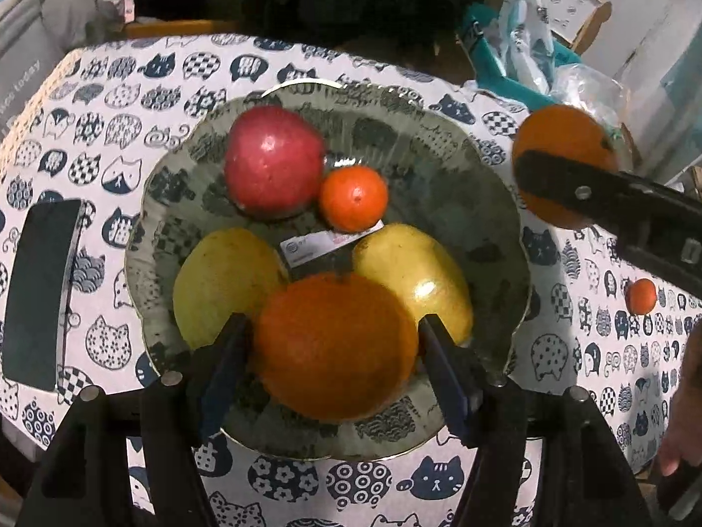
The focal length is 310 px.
If I'm looking through this camera, how far away is the white sticker label at <297, 249>?
1: 4.7 inches 2: 8.3 inches
2: 8.3 inches
Estimate the distance between the camera and the yellow fruit at <399, 255>.
1: 10.6 inches 2: 6.2 inches 3: 2.1 inches 4: 3.6 inches
2: 6.2 inches
What would you say the width of the red apple is?
1: 17.4 inches 2: 2.3 inches 3: 4.5 inches 4: 8.8 inches
2: 2.3 inches
